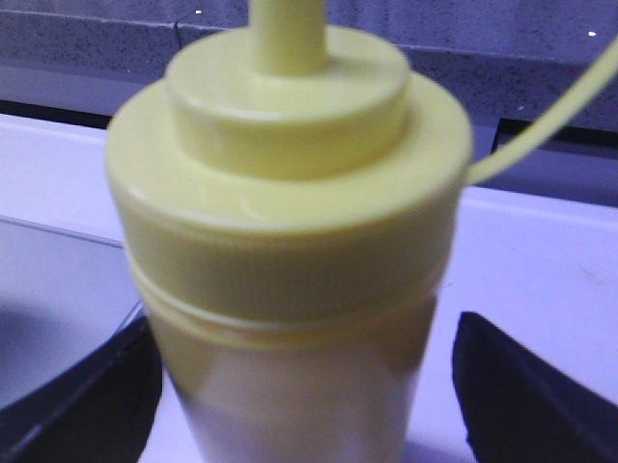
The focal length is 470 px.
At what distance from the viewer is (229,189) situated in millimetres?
60

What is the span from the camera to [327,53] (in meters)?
0.068

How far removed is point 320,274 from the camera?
0.200 ft

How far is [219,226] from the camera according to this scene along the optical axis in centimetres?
5.7

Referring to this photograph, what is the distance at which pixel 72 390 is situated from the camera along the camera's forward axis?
0.080 m

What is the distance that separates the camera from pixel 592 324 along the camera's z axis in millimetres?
248

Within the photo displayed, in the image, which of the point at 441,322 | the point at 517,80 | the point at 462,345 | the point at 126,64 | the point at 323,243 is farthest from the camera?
the point at 126,64

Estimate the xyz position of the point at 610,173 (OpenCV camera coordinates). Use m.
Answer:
(0.202, -0.031, 0.319)

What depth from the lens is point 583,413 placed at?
0.073 metres

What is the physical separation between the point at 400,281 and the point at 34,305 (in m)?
0.203

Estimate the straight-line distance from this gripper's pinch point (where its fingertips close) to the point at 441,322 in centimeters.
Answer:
15.3

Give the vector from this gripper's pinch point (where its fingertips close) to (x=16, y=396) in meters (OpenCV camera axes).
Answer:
(-0.114, 0.036, 0.068)

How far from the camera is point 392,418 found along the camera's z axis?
11.1 centimetres

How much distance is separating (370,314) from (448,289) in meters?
0.212

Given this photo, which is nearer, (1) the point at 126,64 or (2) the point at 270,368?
(2) the point at 270,368

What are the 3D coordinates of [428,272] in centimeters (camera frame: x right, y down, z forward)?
(2.1, 0.9, 8.0)

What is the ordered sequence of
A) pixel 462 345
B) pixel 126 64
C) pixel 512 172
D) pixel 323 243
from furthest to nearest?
pixel 126 64, pixel 512 172, pixel 462 345, pixel 323 243

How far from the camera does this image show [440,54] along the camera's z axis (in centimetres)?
28.9

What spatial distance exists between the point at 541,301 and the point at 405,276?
0.223 m

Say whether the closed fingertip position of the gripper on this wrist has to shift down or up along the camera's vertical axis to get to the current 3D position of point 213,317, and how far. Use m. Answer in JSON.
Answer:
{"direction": "up", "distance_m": 0.018}

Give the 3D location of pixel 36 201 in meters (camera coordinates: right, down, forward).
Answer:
(-0.193, -0.014, 0.343)

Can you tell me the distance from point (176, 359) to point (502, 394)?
61 millimetres

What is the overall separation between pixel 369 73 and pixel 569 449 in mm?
61

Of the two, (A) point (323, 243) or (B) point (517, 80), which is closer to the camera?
(A) point (323, 243)

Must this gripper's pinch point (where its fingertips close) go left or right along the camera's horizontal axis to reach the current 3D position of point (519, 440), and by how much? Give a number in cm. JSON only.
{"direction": "right", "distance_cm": 3.5}

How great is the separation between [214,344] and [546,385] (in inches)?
2.20

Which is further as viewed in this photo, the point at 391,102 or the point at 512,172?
the point at 512,172
